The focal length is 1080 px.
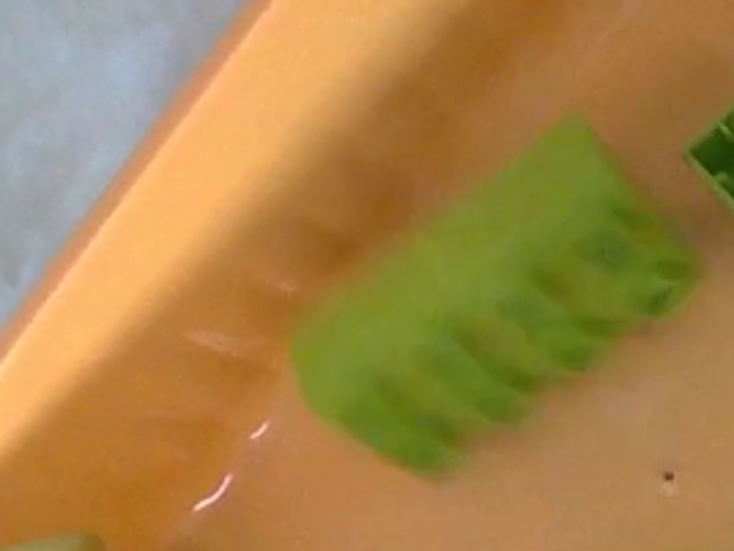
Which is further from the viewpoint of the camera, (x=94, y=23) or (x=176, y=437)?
(x=94, y=23)

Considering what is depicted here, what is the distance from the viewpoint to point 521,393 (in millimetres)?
190

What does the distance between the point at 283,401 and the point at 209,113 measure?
0.074 m

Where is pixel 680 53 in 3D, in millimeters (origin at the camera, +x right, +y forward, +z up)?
(57, 192, 41)

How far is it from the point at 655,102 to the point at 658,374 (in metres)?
0.049

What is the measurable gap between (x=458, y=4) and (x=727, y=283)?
0.067 m

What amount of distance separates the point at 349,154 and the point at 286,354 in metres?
0.047

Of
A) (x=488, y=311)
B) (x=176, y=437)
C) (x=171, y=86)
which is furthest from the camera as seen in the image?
(x=171, y=86)

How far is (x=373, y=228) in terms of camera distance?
21.1 cm

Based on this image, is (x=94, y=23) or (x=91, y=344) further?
(x=94, y=23)

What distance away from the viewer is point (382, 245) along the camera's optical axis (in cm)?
21.4

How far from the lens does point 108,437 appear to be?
203 millimetres

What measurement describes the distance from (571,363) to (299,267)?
54 mm

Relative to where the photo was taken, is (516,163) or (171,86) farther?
(171,86)

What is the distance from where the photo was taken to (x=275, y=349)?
0.710ft

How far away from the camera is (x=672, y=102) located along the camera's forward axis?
192mm

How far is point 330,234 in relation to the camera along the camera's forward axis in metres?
0.204

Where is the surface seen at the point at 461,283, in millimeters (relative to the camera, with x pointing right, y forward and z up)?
(15, 175, -1)

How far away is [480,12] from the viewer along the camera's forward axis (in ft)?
0.618

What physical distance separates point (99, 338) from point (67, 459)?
2.8 centimetres

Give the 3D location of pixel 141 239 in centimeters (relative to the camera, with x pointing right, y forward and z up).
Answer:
(-3.6, 17.6, 0.6)

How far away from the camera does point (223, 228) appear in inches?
7.30

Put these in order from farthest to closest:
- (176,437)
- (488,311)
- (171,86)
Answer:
(171,86) > (176,437) > (488,311)
